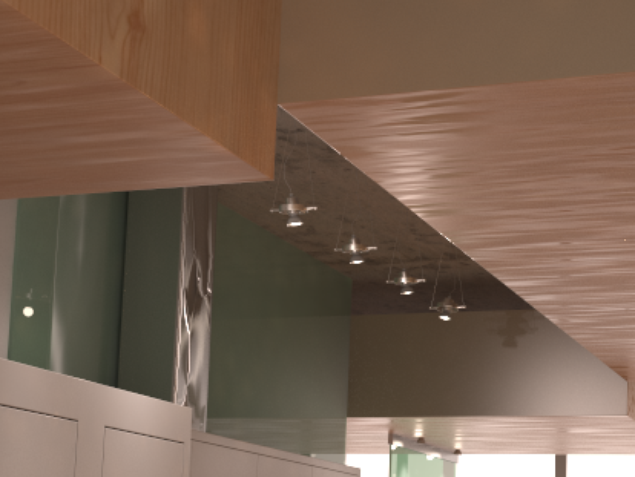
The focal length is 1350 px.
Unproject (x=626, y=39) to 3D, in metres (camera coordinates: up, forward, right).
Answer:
(0.40, 2.80, 0.63)

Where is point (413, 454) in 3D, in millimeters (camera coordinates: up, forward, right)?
(-1370, 8517, 606)

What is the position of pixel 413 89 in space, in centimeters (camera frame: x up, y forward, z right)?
(32, 296, 21)

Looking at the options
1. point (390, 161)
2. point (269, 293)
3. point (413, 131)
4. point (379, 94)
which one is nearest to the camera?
point (379, 94)

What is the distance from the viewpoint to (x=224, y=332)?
6.17 metres

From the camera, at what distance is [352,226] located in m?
6.49

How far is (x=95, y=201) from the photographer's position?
528 centimetres

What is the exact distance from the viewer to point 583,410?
272 inches

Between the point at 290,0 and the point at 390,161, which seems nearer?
the point at 290,0

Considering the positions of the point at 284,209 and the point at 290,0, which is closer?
the point at 290,0

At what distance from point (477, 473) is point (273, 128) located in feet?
29.3

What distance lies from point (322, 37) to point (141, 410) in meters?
1.51

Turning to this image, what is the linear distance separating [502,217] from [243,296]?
264 cm

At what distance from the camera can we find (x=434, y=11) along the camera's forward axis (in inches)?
118

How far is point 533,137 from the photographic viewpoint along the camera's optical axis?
321 cm

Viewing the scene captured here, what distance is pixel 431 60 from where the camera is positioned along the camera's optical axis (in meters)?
2.96

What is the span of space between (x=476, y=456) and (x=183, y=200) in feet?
22.6

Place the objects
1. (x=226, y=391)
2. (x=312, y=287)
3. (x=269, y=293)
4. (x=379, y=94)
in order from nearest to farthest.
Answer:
(x=379, y=94) → (x=226, y=391) → (x=269, y=293) → (x=312, y=287)

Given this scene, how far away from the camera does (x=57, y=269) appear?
5.01 metres

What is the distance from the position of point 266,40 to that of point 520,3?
0.56 m

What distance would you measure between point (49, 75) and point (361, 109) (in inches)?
32.5

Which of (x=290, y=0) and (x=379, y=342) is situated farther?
(x=379, y=342)

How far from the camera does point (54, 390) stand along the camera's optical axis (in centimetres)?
371
